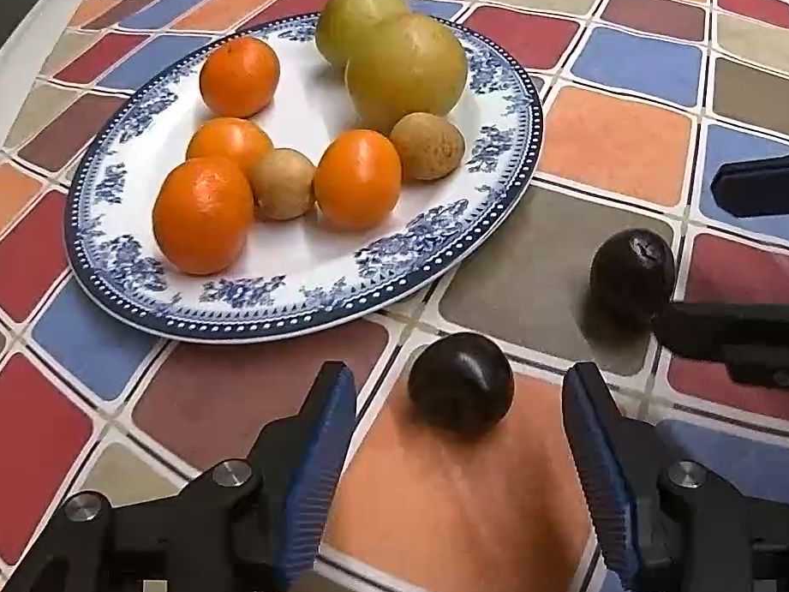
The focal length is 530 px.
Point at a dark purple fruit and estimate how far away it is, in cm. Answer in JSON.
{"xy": [462, 376], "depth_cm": 12.8}
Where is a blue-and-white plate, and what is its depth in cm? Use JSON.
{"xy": [300, 275], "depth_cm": 16.5}
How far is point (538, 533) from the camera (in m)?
0.119
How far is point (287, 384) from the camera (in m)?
0.150
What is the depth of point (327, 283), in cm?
16.1
